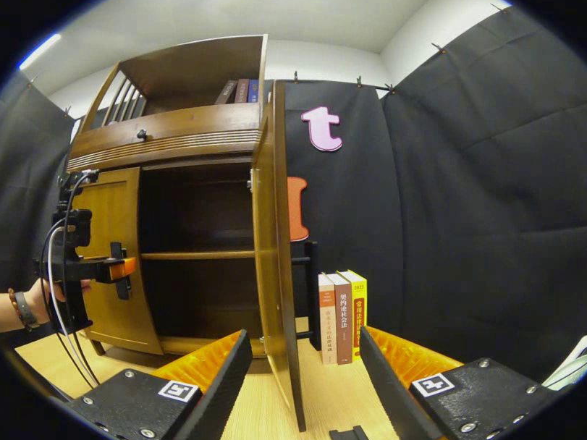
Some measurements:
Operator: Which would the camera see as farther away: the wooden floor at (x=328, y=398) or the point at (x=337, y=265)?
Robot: The point at (x=337, y=265)
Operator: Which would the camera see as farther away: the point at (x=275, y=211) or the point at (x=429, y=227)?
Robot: The point at (x=429, y=227)
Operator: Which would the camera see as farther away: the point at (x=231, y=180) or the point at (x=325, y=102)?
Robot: The point at (x=325, y=102)
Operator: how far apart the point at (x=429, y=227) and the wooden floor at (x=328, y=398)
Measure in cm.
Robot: Around 86.1 centimetres
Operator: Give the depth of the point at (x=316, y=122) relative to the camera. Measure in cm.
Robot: Around 110.1 centimetres
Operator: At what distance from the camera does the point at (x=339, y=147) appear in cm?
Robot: Around 110.1 centimetres
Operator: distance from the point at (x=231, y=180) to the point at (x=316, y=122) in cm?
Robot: Around 65.6 centimetres
